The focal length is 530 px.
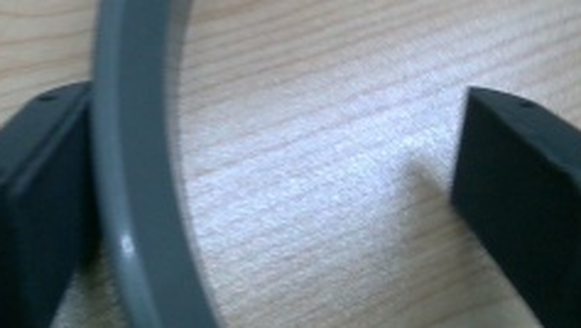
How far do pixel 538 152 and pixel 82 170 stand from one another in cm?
6.7

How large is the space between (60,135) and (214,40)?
51mm

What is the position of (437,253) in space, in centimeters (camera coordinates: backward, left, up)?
(-10.6, -2.8, -1.7)

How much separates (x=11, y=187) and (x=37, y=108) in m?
0.022

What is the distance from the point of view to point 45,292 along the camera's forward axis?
0.230 ft

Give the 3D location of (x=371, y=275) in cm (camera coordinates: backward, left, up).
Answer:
(-10.3, -1.5, -2.1)

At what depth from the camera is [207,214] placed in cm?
10.3

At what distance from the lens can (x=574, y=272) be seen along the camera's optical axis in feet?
0.240

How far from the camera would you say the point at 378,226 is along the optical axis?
10.7 centimetres

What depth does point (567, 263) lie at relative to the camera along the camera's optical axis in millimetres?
74

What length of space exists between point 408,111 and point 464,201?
0.023 metres

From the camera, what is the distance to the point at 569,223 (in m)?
0.073

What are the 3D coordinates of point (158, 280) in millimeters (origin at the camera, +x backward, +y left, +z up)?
(-78, 20, -17)

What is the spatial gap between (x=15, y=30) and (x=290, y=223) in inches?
2.89

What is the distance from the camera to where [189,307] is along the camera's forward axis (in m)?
0.078

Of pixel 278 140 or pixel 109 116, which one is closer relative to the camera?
pixel 109 116

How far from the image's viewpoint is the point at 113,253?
7.5 centimetres

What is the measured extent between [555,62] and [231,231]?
0.083m

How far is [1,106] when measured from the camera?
105 millimetres

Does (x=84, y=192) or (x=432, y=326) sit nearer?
(x=84, y=192)

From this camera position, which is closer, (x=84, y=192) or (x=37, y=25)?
(x=84, y=192)
